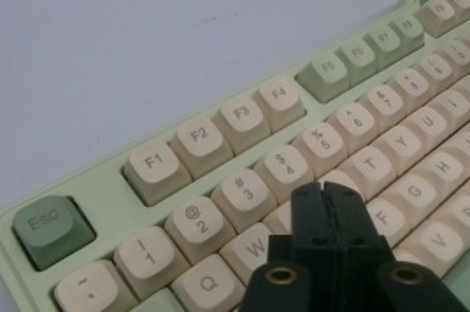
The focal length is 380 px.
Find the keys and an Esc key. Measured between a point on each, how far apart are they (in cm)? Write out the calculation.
Keys: at (400, 170), depth: about 15.4 cm
Esc key: at (49, 226), depth: about 11.5 cm
Offset across the image: about 12.0 cm
Depth offset = 15.4 - 11.5 = 3.9 cm
Straight-line distance = sqrt(offset across the image^2 + depth offset^2) = sqrt(12.0^2 + 3.9^2) = 12.6 cm
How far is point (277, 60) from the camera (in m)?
0.226
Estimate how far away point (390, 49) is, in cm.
18.1
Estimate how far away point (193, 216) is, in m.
0.125
